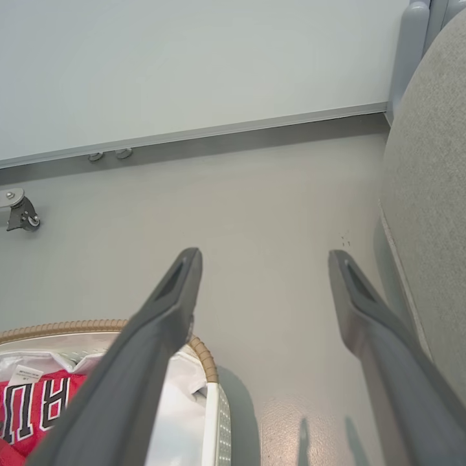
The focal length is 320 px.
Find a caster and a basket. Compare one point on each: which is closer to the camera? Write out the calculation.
Caster: pixel (24, 219), depth ≈ 60.1 cm
Basket: pixel (76, 338), depth ≈ 33.6 cm
Comparison: 33.6 < 60.1
Answer: basket
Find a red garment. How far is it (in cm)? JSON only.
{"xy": [35, 402], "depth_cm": 30.3}
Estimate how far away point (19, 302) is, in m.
0.538
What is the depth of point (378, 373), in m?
0.069
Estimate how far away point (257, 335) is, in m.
0.436
